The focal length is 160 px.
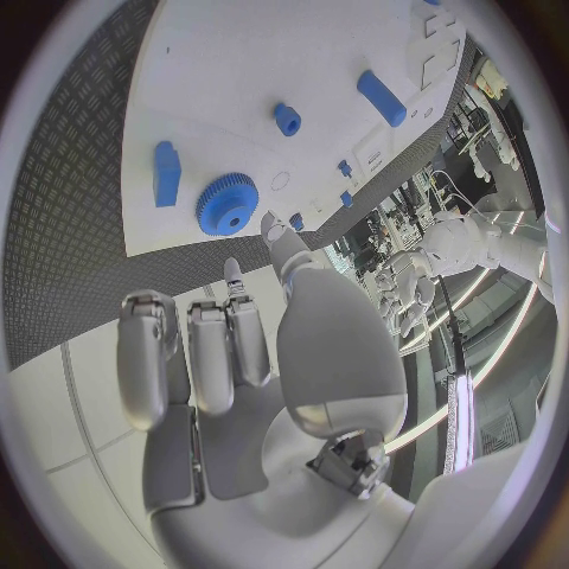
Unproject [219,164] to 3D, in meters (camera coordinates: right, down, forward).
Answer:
(-0.044, -0.073, 0.103)

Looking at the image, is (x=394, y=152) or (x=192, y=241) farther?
(x=394, y=152)

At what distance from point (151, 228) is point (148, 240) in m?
0.01

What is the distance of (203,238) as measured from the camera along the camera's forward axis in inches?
6.73

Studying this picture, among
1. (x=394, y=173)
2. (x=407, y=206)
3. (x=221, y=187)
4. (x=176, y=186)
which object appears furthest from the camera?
(x=407, y=206)

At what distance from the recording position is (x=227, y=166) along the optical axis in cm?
10.8

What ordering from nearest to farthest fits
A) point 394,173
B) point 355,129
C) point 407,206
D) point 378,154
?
point 355,129
point 378,154
point 394,173
point 407,206

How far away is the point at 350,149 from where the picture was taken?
170mm

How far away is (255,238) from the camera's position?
261 millimetres

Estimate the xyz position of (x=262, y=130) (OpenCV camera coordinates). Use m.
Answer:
(-0.012, -0.090, 0.095)

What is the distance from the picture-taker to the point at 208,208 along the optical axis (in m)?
0.12

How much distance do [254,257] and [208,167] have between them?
0.761 ft

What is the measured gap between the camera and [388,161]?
24.6 cm

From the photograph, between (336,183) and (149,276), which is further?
(336,183)

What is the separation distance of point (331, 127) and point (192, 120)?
12.6 cm

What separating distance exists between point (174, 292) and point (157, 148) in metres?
0.21

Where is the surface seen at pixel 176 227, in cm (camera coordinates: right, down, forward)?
(-9.6, -4.4, 12.7)

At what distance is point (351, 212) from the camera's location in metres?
0.45

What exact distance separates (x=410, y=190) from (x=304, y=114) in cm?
78.4

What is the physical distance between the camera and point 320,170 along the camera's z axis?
0.18 metres

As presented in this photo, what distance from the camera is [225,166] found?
10.7cm

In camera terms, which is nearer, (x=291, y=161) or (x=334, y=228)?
(x=291, y=161)

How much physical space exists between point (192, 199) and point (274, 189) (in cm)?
9.2
